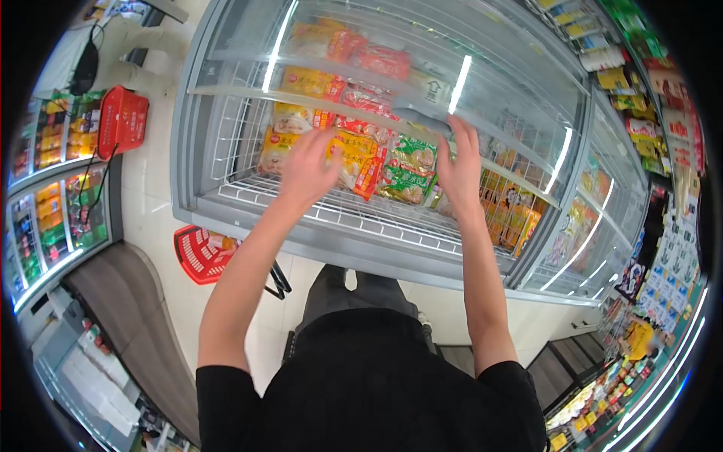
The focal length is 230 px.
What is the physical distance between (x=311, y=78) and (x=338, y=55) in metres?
0.130

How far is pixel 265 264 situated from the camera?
312mm

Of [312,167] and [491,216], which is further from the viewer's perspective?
[491,216]

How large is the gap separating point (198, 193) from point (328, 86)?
56.9 cm

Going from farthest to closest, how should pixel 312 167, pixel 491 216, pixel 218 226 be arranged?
1. pixel 491 216
2. pixel 218 226
3. pixel 312 167

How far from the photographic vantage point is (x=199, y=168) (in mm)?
458

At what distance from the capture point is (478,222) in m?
0.326

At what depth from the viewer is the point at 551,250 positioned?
2.476 feet

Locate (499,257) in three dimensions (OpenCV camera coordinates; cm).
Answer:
(46.6, 9.1, 67.2)

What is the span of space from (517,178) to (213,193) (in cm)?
77.1

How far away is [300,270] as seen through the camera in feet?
4.604

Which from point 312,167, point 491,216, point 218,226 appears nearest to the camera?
point 312,167

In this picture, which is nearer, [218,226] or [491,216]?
[218,226]

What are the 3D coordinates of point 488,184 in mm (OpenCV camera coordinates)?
(624, -224, 992)

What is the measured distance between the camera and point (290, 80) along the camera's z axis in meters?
0.695

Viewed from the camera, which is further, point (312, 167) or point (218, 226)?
point (218, 226)

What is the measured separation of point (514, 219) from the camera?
0.775m

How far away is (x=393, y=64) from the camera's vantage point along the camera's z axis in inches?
27.81

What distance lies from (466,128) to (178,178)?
0.622 metres

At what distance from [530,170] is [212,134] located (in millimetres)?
1339

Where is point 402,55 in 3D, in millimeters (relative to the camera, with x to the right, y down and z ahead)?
(164, -690, 715)

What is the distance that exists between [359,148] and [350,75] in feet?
0.949

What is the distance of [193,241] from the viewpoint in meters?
1.059
